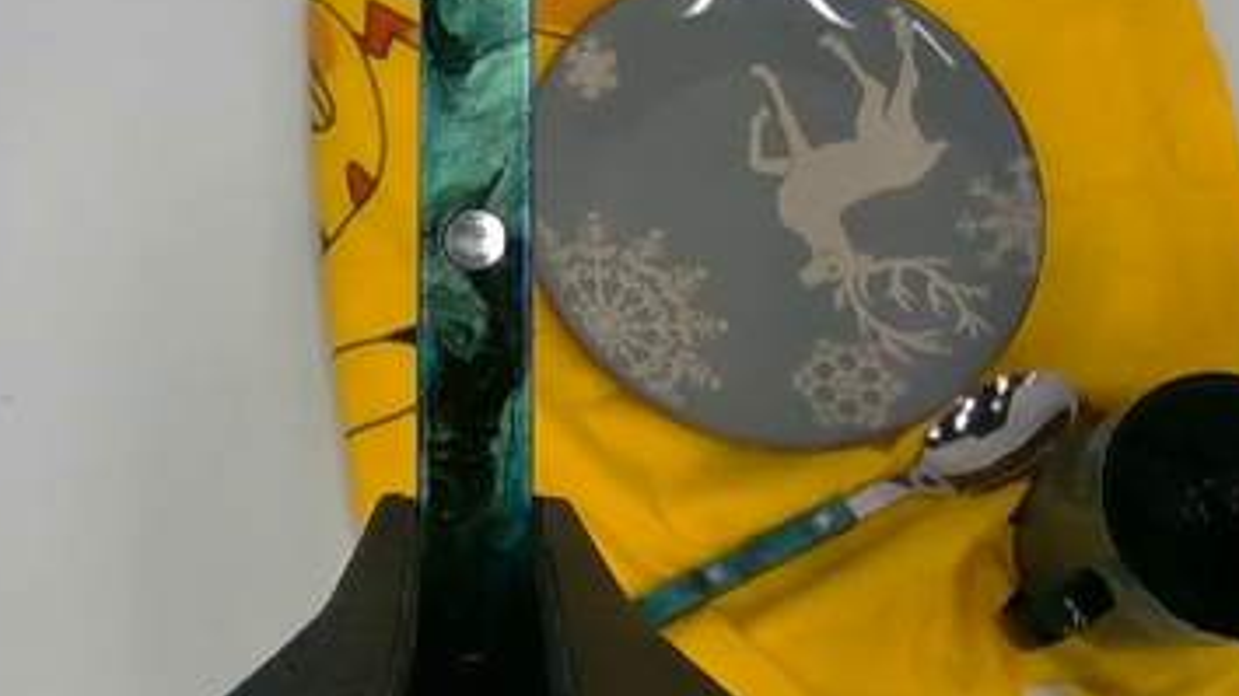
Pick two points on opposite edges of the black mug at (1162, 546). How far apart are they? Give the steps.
Actual size ≈ 8.6 cm
Endpoints: (1162, 386), (1162, 645)
Apparent size = 645 - 386 = 259 px
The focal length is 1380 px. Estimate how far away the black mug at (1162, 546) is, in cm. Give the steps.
Depth = focal length × actual size / apparent size = 1380 × 8.6 / 259 = 45.8 cm
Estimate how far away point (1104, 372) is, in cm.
54.1
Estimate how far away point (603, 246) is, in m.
0.542
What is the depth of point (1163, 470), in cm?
44.6
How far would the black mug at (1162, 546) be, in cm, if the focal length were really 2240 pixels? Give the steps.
Depth = focal length × actual size / apparent size = 2240 × 8.6 / 259 = 74.4 cm
